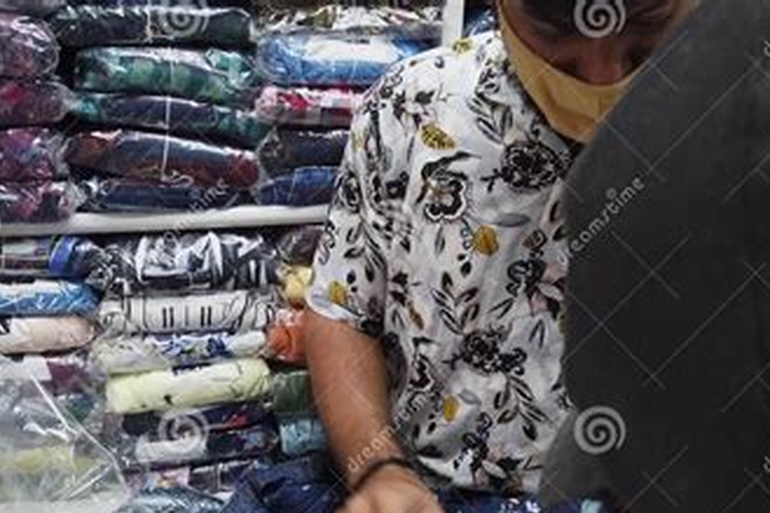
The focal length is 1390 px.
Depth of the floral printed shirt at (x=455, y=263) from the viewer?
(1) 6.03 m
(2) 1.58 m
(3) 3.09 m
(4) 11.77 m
(2) 1.58 m
